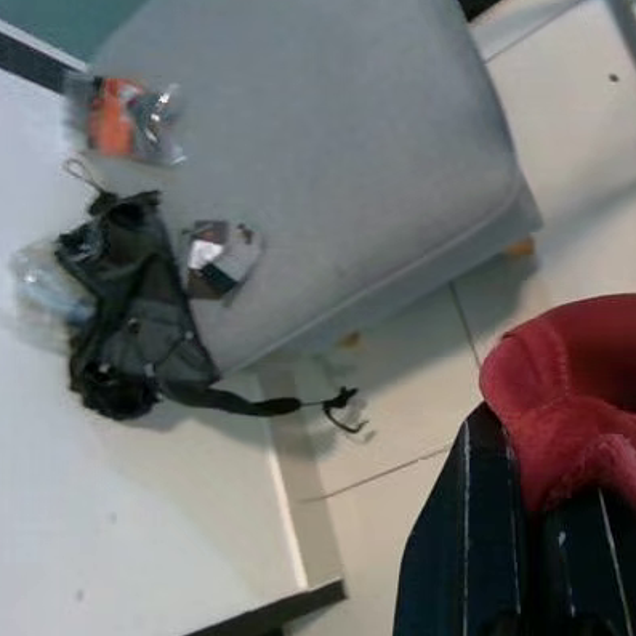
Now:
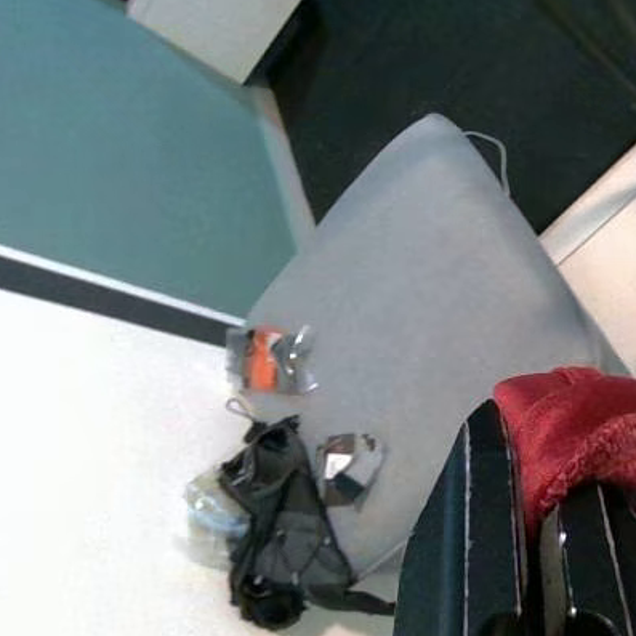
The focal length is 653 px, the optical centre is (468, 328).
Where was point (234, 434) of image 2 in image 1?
[75, 203]
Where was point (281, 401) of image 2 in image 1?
[137, 171]
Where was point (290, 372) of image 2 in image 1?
[152, 138]
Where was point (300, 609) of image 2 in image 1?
[151, 401]
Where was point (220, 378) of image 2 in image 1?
[56, 132]
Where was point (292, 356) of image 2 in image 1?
[154, 119]
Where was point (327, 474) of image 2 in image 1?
[192, 264]
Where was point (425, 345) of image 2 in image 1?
[322, 133]
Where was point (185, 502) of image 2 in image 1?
[11, 273]
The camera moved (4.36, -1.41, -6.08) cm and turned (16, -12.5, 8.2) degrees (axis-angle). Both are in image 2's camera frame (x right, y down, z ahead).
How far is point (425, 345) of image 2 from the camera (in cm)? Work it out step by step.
In image 1: (322, 133)
Lens distortion: small
Without the rotation = (322, 133) rotated by (-16, 12.5, -8.2) degrees = (458, 335)
Shift in x = 458 - 425 = 33 px
Pixels from centre = 458 - 468 = -10 px
Depth = (focal length · move right - pixels from centre · move ahead) / shift = (653 · 4.36 - (-10) · (-6.08)) / 33 = (2847.08 - 60.8) / 33 = 2786.28 / 33 = 84.4 cm
